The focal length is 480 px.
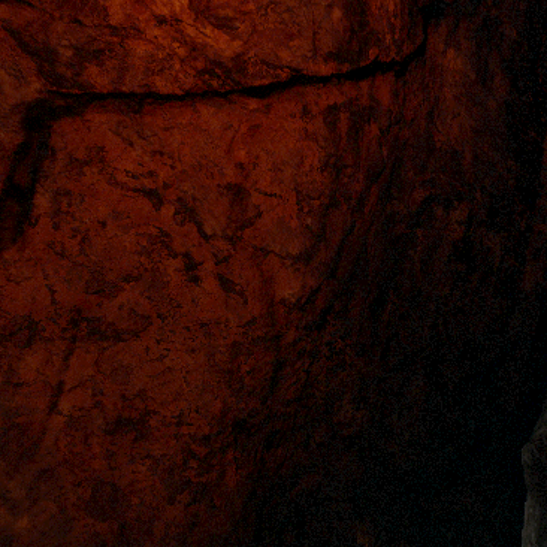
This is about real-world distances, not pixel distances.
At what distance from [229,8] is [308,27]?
267mm

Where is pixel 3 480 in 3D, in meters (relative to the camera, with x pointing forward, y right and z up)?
(1.23, -0.66, -0.51)

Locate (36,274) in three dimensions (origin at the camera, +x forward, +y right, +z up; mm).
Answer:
(1311, -631, 0)

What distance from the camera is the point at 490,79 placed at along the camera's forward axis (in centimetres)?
243

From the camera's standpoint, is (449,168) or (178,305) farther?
(449,168)

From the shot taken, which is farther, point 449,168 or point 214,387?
point 449,168

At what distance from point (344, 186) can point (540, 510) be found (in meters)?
1.79

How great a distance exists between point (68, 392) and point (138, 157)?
2.22ft

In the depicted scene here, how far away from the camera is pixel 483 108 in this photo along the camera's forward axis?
7.86 feet

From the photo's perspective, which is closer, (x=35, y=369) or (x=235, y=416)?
(x=35, y=369)

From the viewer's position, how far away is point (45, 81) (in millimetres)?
1317

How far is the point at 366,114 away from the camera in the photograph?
5.68 ft

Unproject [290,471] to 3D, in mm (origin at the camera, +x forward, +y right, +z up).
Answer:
(1843, 70, -754)

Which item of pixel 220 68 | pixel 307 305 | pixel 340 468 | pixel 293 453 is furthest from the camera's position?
pixel 340 468

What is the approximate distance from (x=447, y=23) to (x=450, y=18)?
5cm

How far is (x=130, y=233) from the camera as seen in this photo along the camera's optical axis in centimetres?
138

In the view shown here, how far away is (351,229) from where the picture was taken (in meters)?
1.77

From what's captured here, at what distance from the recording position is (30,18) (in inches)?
51.5

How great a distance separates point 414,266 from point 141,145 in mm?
1385

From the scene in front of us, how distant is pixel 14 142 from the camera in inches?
51.2

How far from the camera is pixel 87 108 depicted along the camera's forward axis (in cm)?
135

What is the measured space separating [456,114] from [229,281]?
1552 mm

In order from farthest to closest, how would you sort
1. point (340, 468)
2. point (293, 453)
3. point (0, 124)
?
point (340, 468) → point (293, 453) → point (0, 124)
